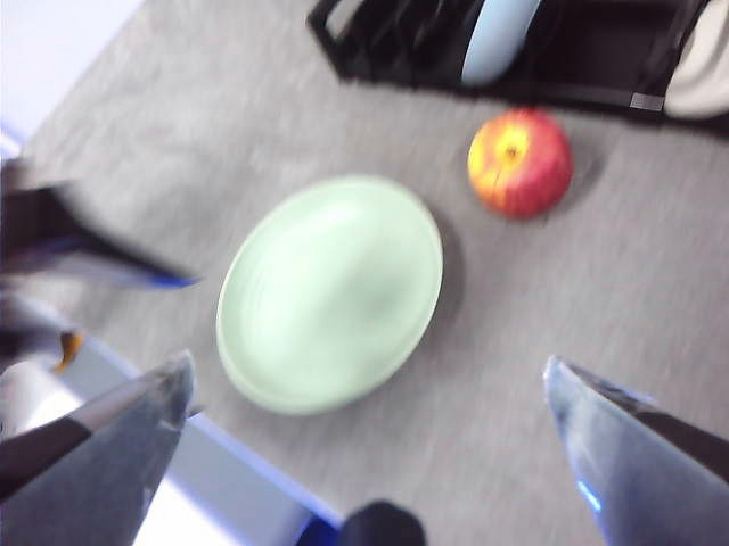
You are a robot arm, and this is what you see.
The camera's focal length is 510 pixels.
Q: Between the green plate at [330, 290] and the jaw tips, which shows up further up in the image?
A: the green plate at [330, 290]
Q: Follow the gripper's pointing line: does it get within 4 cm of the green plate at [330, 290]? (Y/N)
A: N
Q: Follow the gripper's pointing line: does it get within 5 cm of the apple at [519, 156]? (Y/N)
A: N
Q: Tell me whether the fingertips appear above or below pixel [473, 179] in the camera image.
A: below
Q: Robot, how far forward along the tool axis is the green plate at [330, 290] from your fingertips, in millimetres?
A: 287 mm
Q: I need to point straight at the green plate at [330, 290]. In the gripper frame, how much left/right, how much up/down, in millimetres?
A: 36 mm left and 101 mm down
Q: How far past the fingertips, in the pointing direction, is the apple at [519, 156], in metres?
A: 0.239 m
